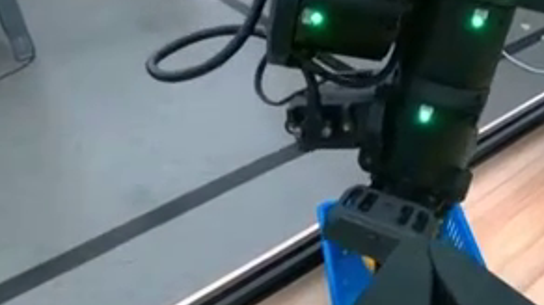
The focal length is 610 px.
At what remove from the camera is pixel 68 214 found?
188.4 cm

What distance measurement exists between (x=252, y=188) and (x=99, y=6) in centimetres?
158.6

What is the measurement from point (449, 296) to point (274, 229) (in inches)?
66.72

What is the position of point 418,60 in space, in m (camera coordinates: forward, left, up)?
(0.325, -0.081, 0.051)

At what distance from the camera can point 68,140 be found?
219.5cm

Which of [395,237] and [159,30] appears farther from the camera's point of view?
[159,30]

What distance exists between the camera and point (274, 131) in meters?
2.152

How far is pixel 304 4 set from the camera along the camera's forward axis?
0.305 meters

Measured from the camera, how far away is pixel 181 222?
71.60 inches

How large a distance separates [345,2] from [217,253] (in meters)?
1.454

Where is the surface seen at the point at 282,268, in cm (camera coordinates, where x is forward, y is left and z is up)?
(49.0, -1.0, -9.4)

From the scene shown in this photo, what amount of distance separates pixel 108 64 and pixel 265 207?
112.1 cm

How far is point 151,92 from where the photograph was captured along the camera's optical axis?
241.2cm

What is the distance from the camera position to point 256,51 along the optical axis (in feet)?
8.672

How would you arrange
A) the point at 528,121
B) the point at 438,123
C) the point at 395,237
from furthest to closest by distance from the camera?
the point at 528,121 → the point at 438,123 → the point at 395,237

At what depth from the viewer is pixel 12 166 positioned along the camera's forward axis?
6.883 feet

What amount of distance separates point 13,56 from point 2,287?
1.310 metres

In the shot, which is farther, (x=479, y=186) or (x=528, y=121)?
(x=528, y=121)

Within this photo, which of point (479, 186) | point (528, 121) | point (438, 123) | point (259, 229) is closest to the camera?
point (438, 123)

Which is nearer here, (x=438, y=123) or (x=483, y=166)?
(x=438, y=123)

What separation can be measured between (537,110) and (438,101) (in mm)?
386

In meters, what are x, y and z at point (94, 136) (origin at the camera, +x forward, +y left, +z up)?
(2.205, 0.597, 0.053)

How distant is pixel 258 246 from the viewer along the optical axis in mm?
1712
